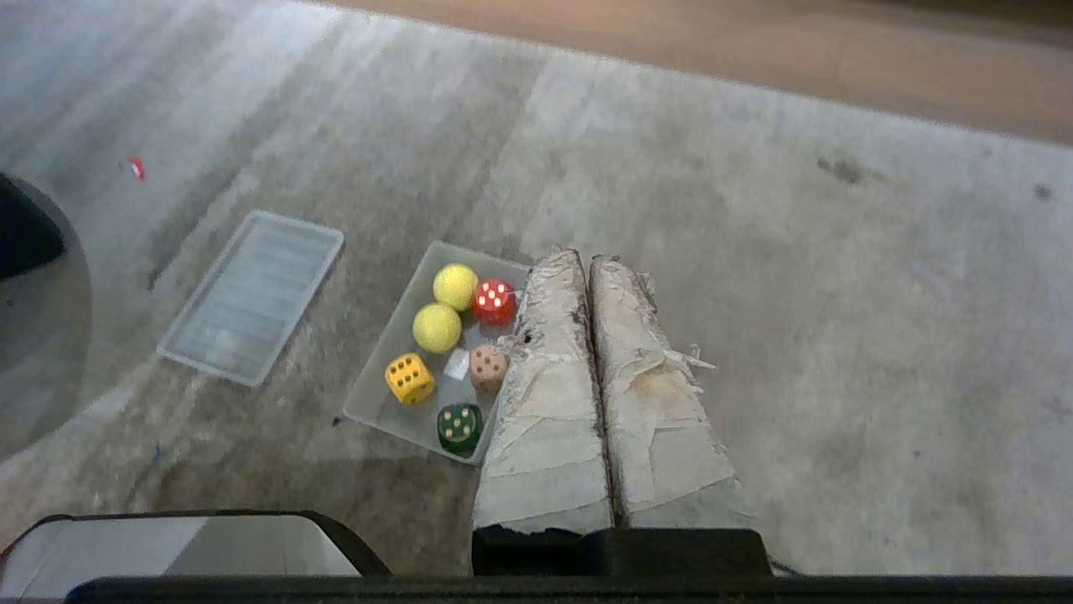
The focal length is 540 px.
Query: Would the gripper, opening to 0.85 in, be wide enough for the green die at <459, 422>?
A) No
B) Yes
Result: A
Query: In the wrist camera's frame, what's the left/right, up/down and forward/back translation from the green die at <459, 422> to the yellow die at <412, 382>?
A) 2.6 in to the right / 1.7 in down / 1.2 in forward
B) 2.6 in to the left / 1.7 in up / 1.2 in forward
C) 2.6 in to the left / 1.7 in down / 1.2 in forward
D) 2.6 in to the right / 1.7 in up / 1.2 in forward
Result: B
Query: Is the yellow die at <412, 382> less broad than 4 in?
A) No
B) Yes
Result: B
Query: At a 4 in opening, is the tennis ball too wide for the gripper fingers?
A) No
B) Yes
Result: A
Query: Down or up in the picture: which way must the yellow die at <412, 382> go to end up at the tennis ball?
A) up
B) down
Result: A
